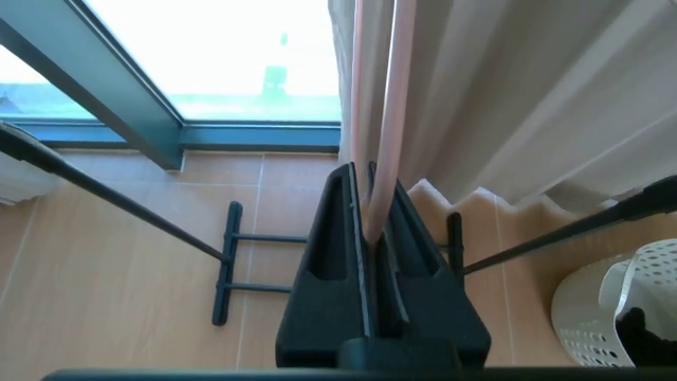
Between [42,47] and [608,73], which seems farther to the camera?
[42,47]

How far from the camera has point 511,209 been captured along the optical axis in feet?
3.881

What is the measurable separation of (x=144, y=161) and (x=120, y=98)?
44.4 centimetres

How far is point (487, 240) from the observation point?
3.773 ft

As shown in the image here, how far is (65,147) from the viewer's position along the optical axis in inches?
53.47

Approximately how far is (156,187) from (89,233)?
0.270m

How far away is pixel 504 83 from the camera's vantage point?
0.599 metres

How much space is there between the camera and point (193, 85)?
1138 millimetres

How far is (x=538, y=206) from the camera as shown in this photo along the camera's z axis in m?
1.182

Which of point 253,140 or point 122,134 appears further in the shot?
point 253,140

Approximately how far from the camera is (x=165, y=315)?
111.0 centimetres

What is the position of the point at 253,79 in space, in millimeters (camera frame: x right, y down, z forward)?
(-264, -358, 1103)

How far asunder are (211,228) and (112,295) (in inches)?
14.93

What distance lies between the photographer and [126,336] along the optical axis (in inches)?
43.01

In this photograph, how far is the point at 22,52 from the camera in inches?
27.24

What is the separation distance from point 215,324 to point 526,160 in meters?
0.998

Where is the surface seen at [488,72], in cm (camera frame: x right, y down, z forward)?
(26.1, -20.4, 58.8)

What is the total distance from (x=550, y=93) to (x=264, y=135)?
0.959 meters

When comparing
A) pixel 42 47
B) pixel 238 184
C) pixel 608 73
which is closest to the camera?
pixel 608 73

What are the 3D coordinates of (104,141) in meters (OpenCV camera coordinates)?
(-0.891, -0.193, 1.316)

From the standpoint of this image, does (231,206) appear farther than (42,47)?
Yes

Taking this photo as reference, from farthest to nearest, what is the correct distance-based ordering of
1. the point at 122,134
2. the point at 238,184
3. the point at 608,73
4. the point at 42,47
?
the point at 238,184, the point at 122,134, the point at 42,47, the point at 608,73

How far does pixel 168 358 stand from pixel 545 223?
1.298 meters
